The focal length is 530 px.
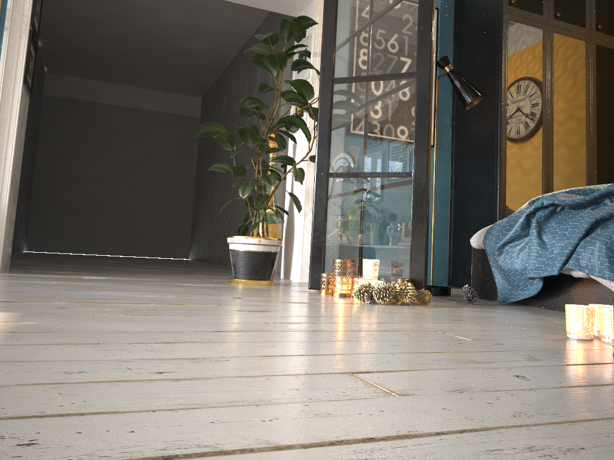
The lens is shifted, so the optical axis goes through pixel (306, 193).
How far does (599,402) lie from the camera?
0.83 metres

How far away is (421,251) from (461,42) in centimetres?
255

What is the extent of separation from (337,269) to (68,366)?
1.87 m

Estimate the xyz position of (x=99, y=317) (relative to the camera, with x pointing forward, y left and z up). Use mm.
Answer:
(1470, 576, -342)

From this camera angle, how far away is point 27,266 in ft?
13.1

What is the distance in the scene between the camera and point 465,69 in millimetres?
4505

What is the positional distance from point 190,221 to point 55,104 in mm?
3001

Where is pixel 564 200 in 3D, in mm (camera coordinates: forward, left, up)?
(2564, -1245, -32)

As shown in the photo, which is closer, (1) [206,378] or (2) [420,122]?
(1) [206,378]

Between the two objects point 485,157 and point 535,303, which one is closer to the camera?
point 535,303

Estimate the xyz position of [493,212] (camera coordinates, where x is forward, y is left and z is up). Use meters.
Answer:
(4.03, -1.42, -0.15)

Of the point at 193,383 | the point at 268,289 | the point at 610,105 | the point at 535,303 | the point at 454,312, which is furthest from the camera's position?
the point at 610,105

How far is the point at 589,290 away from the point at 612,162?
2.53 m

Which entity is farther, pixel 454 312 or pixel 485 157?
pixel 485 157

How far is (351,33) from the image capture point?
308 cm

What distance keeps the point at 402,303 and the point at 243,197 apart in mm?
1264

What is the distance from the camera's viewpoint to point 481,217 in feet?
13.6

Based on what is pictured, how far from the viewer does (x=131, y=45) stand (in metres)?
7.48

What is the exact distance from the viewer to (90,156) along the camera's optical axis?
29.8 feet

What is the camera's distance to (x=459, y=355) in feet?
3.87

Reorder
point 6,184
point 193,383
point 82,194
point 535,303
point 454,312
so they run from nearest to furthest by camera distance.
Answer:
1. point 193,383
2. point 454,312
3. point 535,303
4. point 6,184
5. point 82,194

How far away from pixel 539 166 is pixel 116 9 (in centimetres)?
509

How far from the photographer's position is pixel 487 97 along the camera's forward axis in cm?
421
